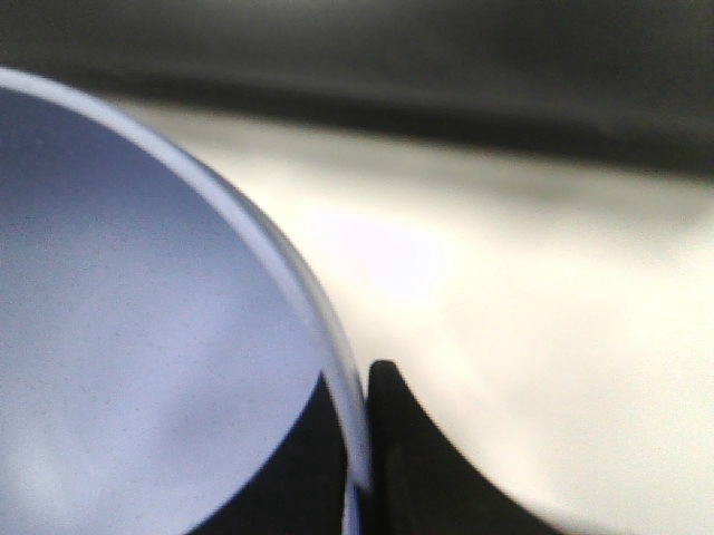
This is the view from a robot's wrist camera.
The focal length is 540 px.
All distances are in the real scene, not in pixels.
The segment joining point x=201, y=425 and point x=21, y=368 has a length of 5.0 cm.
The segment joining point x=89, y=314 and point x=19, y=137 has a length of 5.1 cm.
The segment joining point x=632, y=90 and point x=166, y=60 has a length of 24.1 cm.
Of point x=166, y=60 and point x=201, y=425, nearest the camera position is point x=201, y=425.
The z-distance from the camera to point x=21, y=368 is 14.6 cm.
